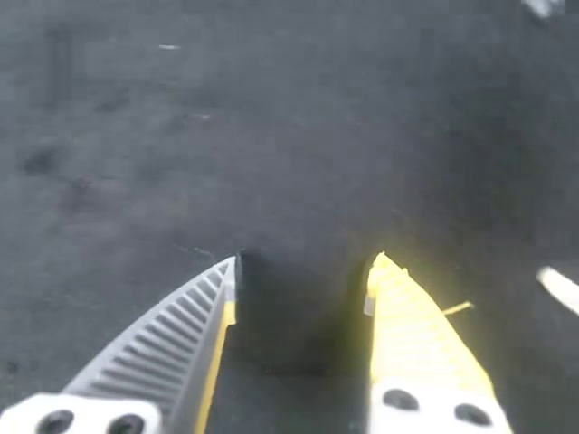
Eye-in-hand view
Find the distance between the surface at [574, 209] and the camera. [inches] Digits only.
5.2
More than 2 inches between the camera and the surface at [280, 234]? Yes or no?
yes
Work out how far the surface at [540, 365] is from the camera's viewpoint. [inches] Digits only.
5.5
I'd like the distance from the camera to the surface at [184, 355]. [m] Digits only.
0.087
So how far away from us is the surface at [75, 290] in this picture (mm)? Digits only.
125
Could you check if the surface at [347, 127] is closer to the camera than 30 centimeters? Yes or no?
yes
